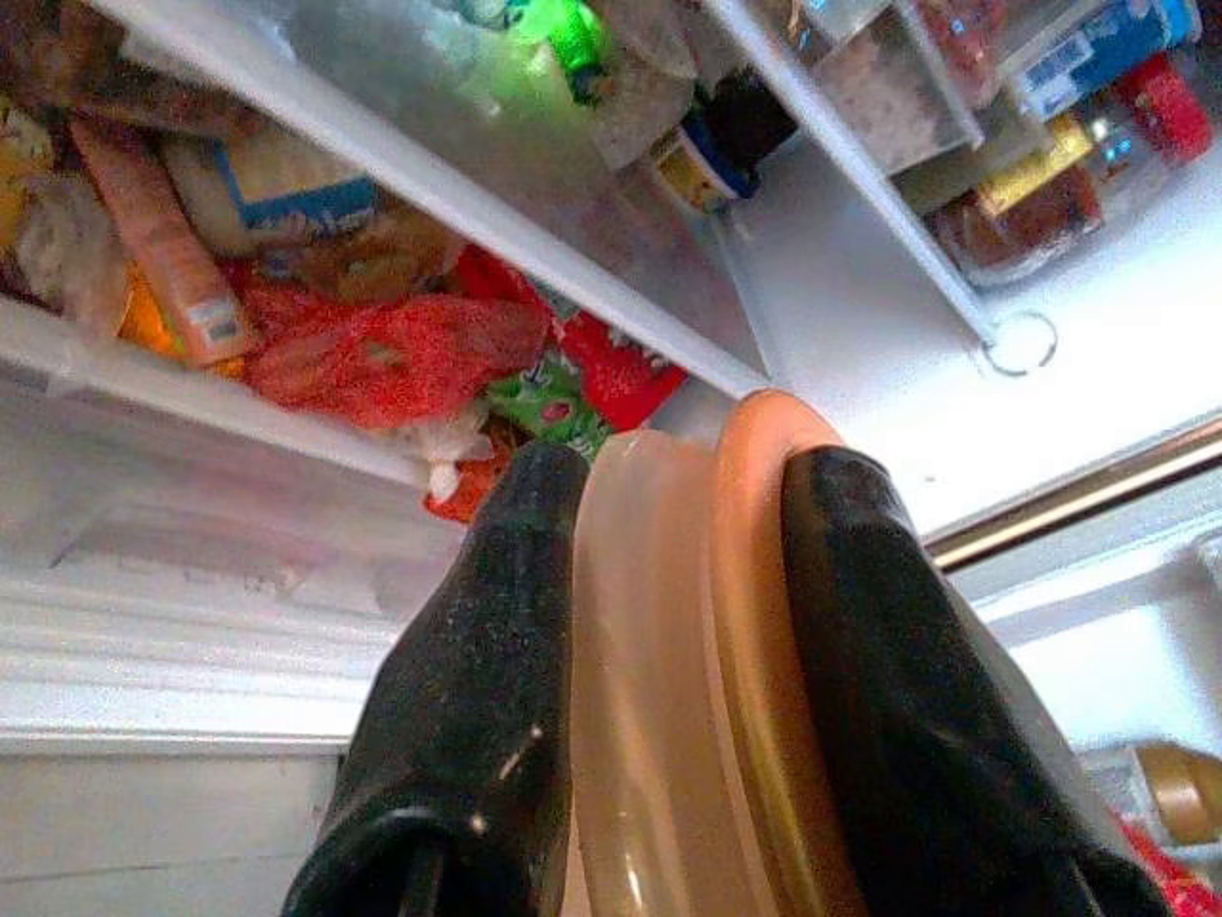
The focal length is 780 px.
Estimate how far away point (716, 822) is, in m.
0.066
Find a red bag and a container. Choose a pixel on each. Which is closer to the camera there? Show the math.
Red bag: pixel (384, 367), depth ≈ 51.2 cm
Container: pixel (1127, 138), depth ≈ 45.2 cm
Depths: 45.2 < 51.2
Closer: container
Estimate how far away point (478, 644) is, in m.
0.063
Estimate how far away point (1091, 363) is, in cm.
51.3
